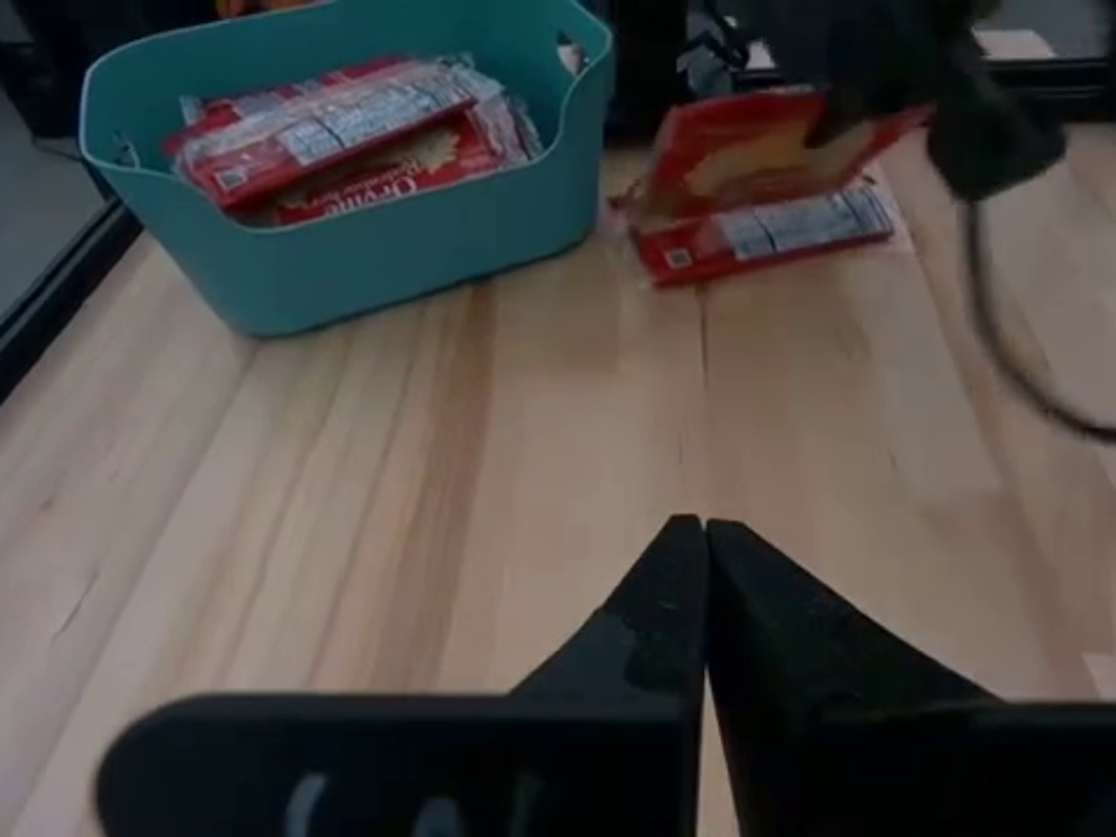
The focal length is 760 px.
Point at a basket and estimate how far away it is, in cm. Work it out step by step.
Pixel: (284, 280)
Endpoints: (126, 201), (603, 112)
Span in the image = √((603 − 126)² + (201 − 112)²) = 485 px
True span ≈ 24.2 cm
Distance from the camera = focal length × true span / span in the image = 760 × 24.2 / 485 = 37.9 cm
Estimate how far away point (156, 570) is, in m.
0.326
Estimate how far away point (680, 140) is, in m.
0.383
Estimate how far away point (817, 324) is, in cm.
42.0
